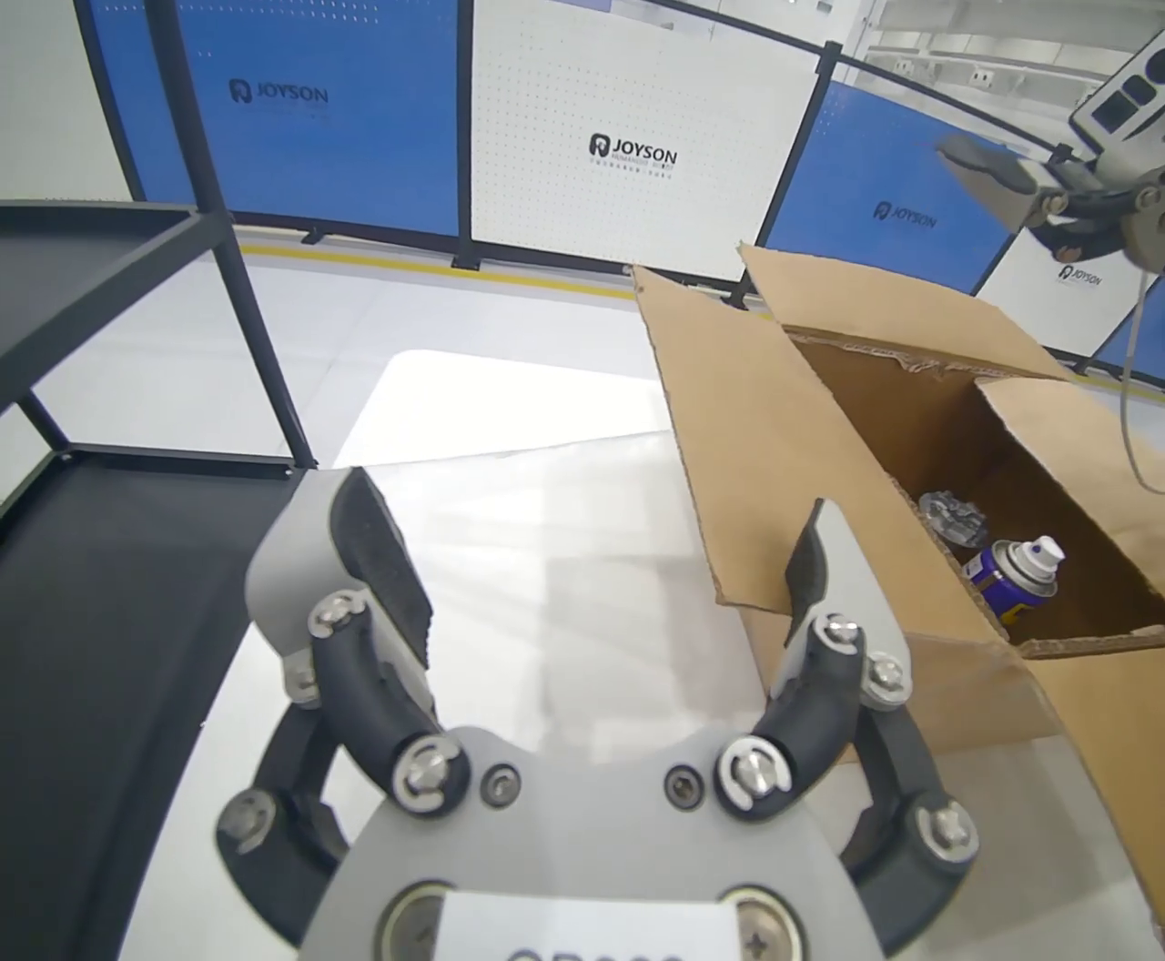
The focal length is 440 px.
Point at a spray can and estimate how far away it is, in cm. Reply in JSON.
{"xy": [1022, 569], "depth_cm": 24.9}
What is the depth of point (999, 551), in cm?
26.4
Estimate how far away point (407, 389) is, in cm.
43.1
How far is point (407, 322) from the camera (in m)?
1.719
